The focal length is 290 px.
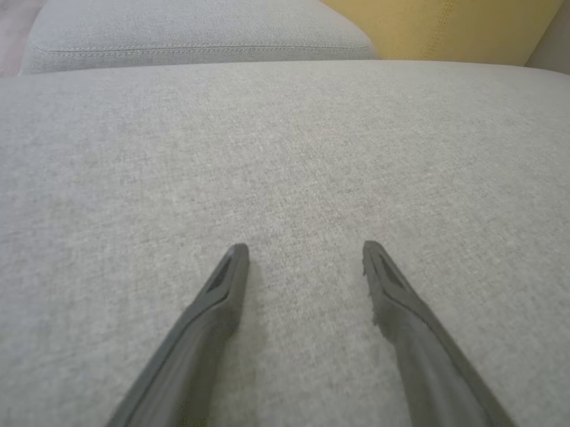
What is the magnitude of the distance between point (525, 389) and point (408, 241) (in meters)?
0.06

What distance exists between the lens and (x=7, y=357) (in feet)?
0.26

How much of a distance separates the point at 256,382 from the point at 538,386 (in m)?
0.09

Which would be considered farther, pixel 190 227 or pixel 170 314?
pixel 190 227

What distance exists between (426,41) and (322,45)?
0.19 m

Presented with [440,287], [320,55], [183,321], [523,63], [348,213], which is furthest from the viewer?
[523,63]

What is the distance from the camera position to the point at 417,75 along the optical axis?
268 millimetres

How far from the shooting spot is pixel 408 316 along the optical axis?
0.07 meters

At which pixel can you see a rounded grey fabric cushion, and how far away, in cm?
(191, 29), 41.2 cm

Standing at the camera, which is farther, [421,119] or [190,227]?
[421,119]

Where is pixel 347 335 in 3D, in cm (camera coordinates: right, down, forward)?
(2.0, 3.9, 8.9)

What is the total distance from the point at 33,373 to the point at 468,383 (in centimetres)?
10.7

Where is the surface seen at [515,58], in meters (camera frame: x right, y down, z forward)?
(0.457, -0.311, 0.545)

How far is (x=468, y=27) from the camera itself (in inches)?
18.30

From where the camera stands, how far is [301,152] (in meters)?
0.15

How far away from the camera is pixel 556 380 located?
8.4 cm

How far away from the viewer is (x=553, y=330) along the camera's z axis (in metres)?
0.10

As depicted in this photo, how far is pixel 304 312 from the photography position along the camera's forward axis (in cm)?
9.3
